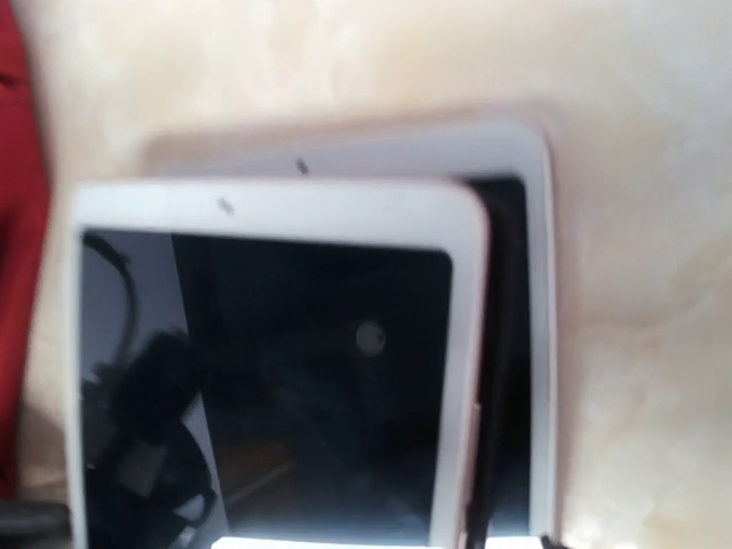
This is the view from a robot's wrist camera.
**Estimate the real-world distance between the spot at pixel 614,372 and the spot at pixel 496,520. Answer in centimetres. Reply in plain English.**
~4.2cm

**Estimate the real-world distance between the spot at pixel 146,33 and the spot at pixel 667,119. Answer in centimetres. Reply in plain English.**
~15.5cm

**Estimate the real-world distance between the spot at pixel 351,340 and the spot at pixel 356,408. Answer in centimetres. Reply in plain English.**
~1.5cm

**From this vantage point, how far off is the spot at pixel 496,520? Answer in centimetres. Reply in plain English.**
12.4cm.

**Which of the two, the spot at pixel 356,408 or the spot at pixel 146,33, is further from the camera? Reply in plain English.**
I'd go with the spot at pixel 146,33.

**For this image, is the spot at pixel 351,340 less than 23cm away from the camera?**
yes

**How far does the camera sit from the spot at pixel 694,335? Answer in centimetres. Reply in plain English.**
I'd estimate 11.3cm.

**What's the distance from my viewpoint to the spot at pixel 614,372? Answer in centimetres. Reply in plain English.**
Maybe 12.0cm.

